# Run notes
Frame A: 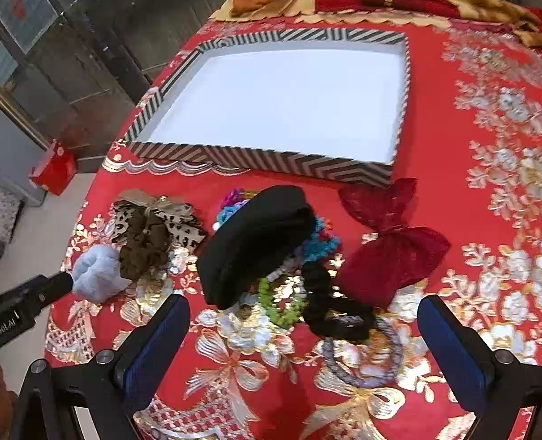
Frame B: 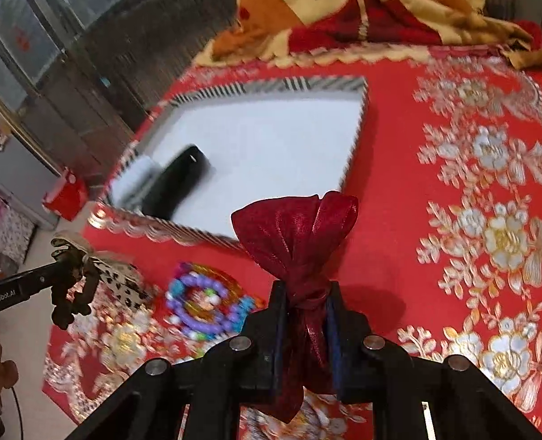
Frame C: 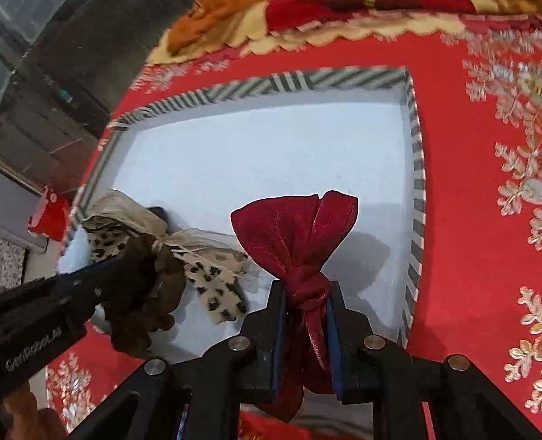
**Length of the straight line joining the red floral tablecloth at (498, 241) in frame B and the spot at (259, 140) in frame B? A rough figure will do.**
The distance is about 290 millimeters.

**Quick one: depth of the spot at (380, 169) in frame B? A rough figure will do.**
About 260 millimeters.

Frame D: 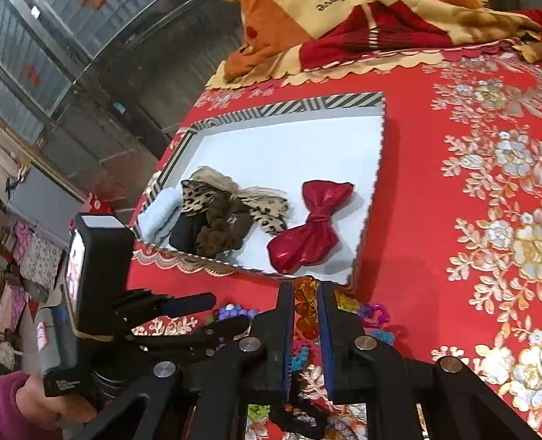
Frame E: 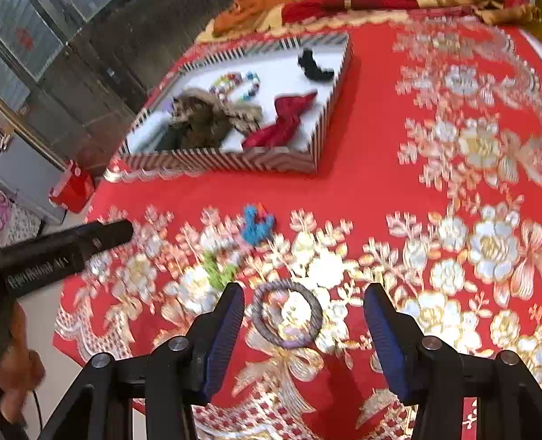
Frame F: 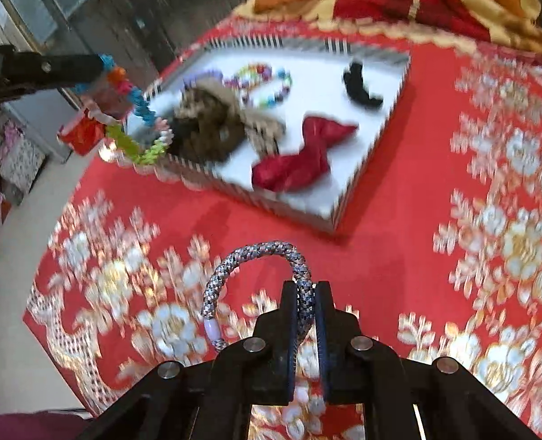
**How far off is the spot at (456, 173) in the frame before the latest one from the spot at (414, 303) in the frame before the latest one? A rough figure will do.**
Estimated: 126 millimeters.

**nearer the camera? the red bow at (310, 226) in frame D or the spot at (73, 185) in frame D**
I'd say the red bow at (310, 226) in frame D.

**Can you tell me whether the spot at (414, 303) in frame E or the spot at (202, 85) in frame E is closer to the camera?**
The spot at (414, 303) in frame E is closer to the camera.

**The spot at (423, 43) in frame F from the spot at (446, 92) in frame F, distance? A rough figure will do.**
Somewhere around 128 millimeters.

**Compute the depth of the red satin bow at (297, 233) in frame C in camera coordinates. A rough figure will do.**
Its depth is about 123 millimeters.

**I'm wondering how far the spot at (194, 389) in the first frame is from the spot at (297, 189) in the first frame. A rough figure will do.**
Around 189 millimeters, point to point.

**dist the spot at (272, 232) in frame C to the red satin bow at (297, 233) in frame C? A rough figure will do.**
My estimate is 12 millimeters.

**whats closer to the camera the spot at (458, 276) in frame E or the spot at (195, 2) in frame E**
Pretty sure it's the spot at (458, 276) in frame E.

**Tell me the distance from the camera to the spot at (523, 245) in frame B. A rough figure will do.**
Roughly 166 millimeters.

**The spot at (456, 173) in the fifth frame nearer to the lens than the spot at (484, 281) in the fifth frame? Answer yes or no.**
no

